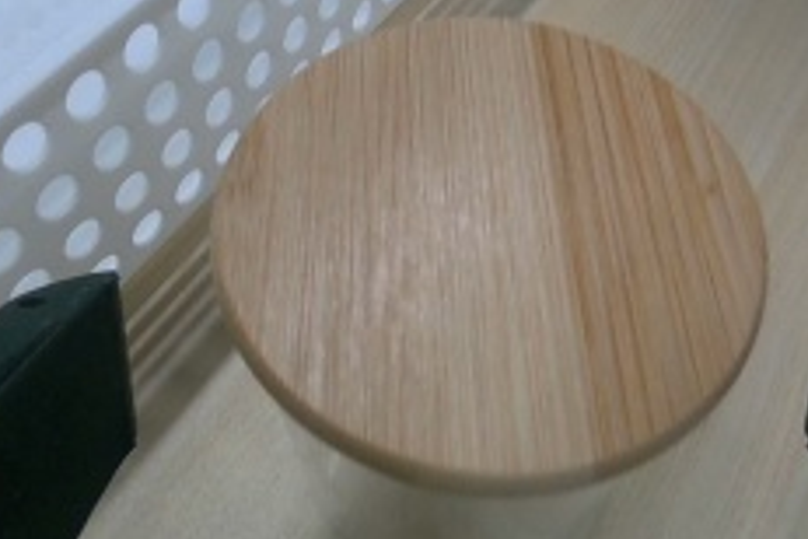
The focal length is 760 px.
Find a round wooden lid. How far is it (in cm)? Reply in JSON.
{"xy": [484, 274], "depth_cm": 8.9}
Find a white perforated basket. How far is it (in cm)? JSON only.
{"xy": [103, 89], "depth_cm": 13.6}
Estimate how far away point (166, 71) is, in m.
0.149
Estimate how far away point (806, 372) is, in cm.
17.5
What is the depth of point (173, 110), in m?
0.158
